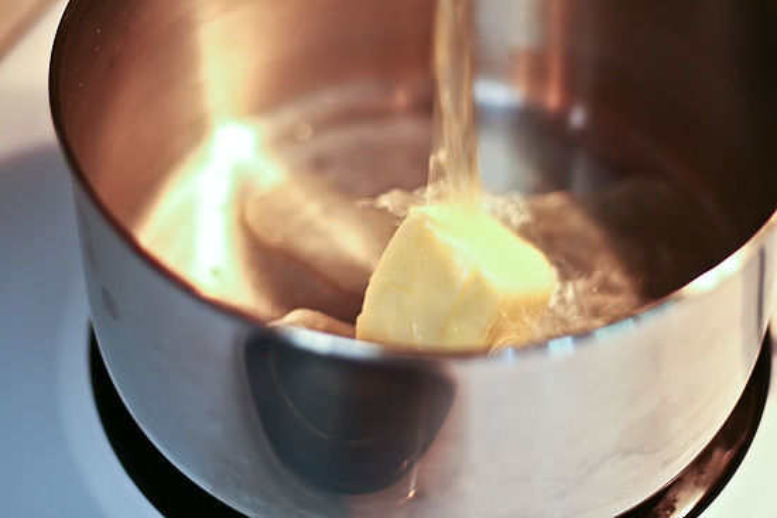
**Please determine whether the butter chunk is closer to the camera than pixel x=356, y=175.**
Yes.

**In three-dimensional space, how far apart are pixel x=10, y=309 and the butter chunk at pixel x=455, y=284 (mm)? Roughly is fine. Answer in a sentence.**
The estimated distance from the butter chunk at pixel x=455, y=284 to pixel x=10, y=309 is 117 millimetres.

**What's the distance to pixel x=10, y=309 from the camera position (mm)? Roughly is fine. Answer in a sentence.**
The distance between the lens and pixel x=10, y=309 is 406 millimetres.

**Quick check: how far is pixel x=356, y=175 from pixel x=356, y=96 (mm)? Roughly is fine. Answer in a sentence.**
The vector from pixel x=356, y=175 to pixel x=356, y=96 has a length of 38 millimetres.

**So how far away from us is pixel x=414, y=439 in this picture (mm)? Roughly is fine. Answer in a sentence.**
Pixel x=414, y=439 appears at a camera distance of 312 millimetres.

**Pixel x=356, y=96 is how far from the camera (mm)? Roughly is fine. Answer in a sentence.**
From the viewpoint of this photo, pixel x=356, y=96 is 520 millimetres away.

